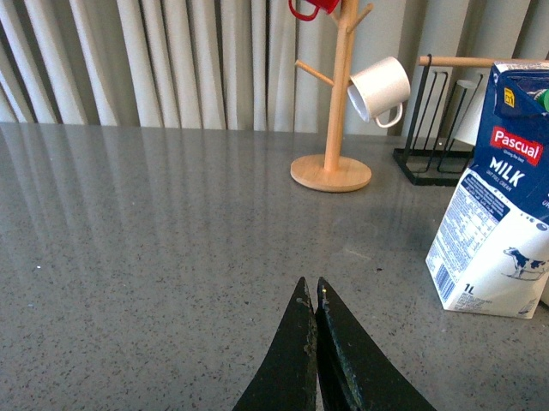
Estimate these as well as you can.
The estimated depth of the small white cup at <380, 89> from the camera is 456 millimetres.
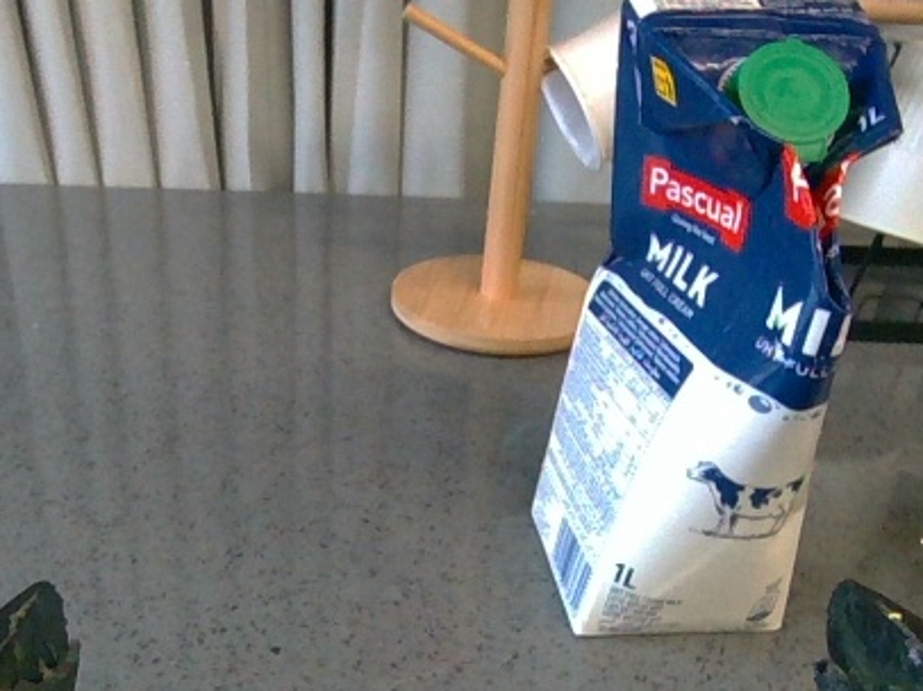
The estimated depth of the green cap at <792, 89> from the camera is 233 millimetres.
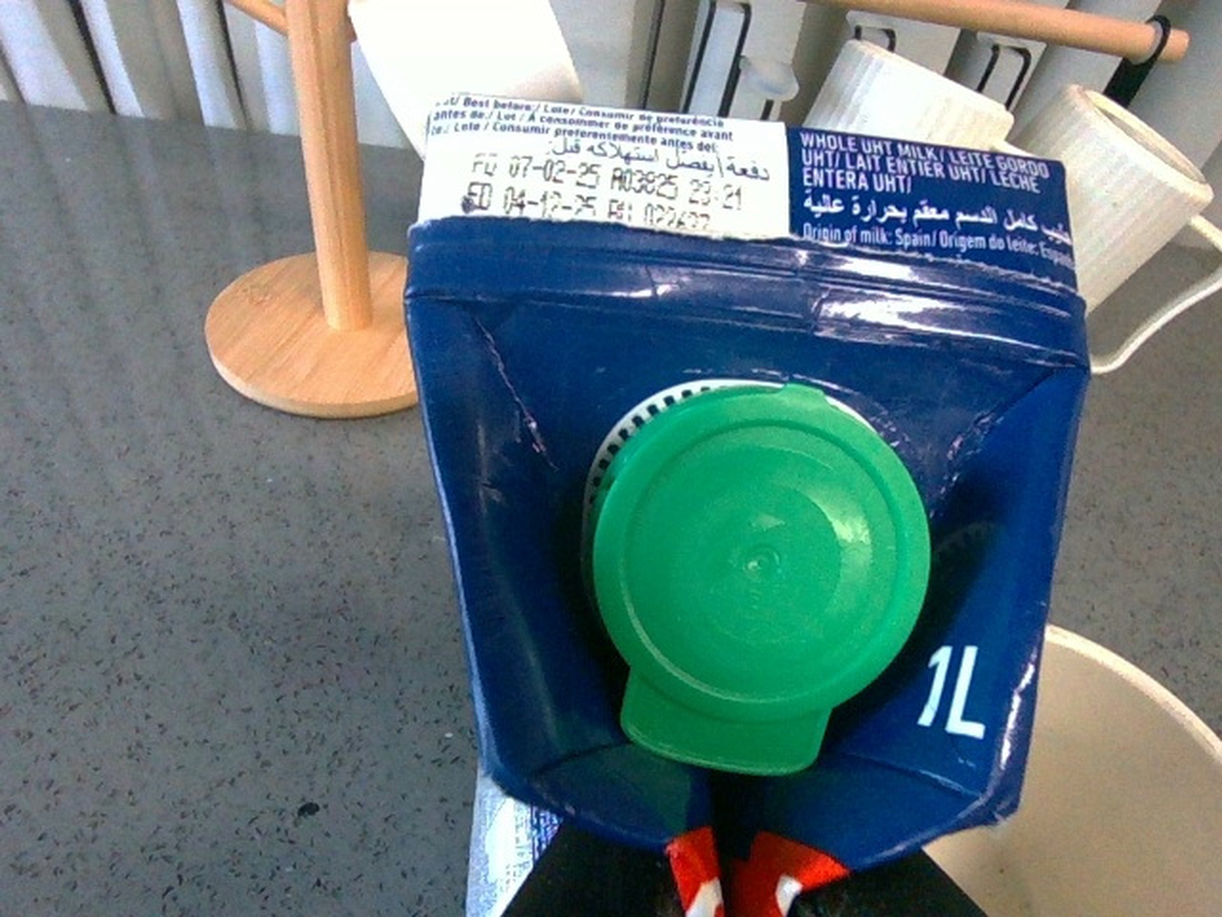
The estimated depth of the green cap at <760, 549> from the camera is 67 millimetres.
